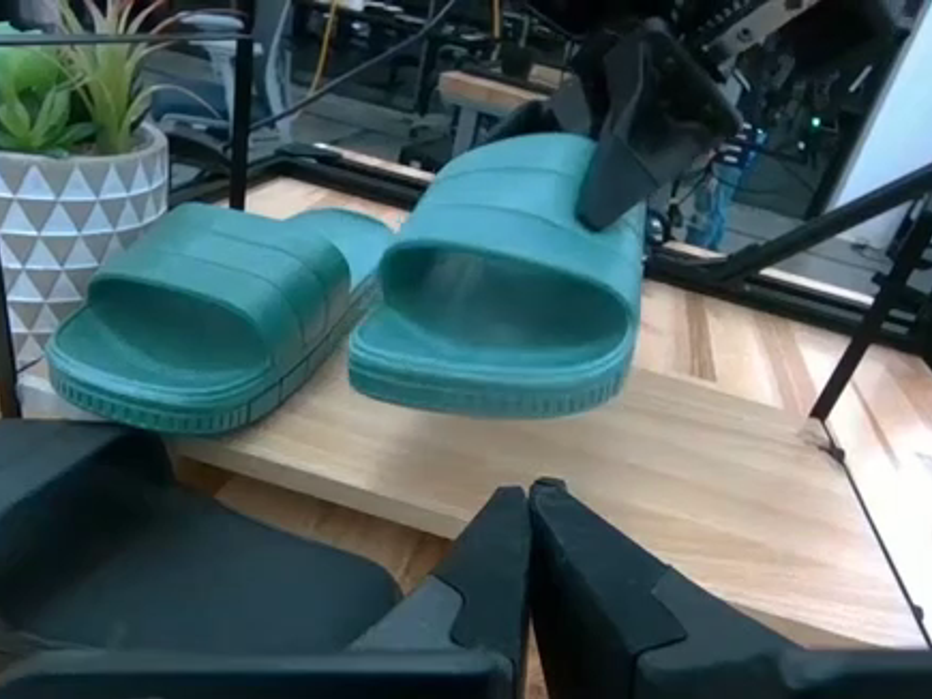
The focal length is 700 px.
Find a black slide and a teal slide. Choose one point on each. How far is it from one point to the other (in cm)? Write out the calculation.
Black slide: pixel (3, 539), depth ≈ 21.6 cm
Teal slide: pixel (226, 303), depth ≈ 29.5 cm
Gap across the image ≈ 9.5 cm
Depth gap = 29.5 - 21.6 = 7.9 cm
Straight-line distance = √(gap across the image² + depth gap²) = √(9.5² + 7.9²) = 12.4 cm
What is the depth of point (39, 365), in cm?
31.4
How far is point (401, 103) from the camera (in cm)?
373.5
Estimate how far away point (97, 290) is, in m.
0.32
